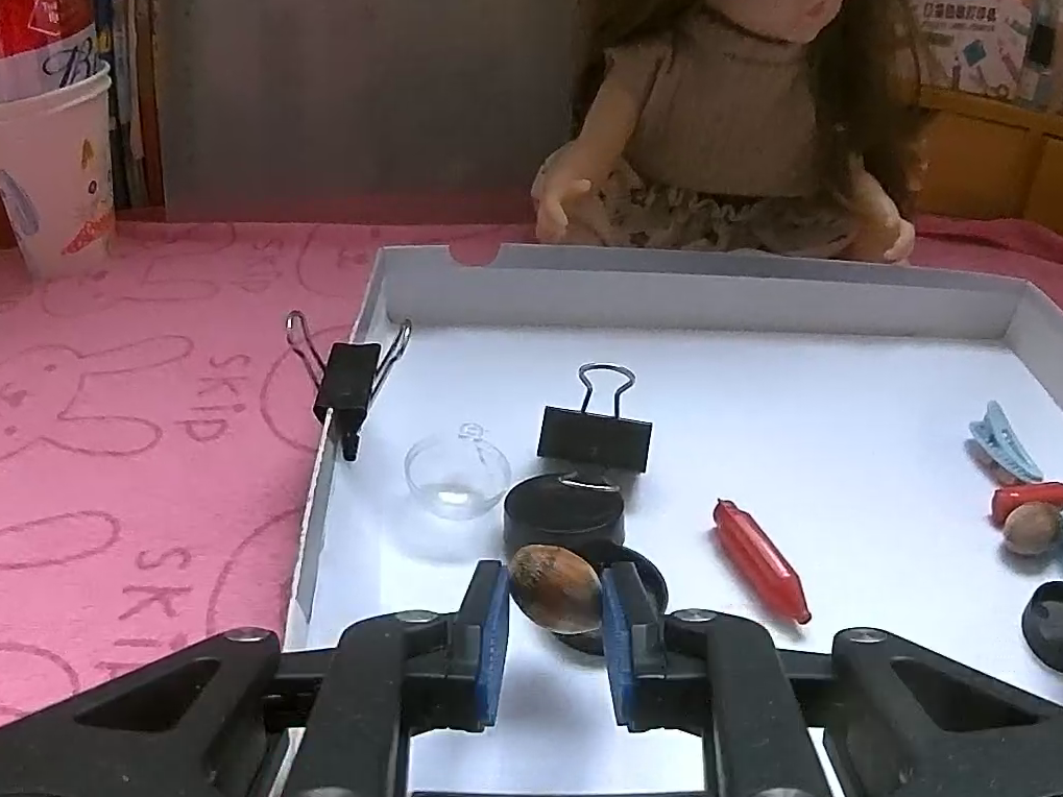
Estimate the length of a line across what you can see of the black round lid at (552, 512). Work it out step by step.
Physical size ≈ 3.3 cm
Endpoints: (505, 518), (624, 504)
Apparent size = √((624 - 505)² + (518 - 504)²) = 120 px
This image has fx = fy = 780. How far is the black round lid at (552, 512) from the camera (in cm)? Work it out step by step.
Distance = focal length · physical size / apparent size = 780 · 3.3 / 120 = 21.4 cm
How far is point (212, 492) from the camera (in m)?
0.229
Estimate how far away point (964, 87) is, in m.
0.429
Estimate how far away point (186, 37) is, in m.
0.355
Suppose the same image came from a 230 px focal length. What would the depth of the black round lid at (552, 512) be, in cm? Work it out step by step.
Distance = focal length · physical size / apparent size = 230 · 3.3 / 120 = 6.3 cm
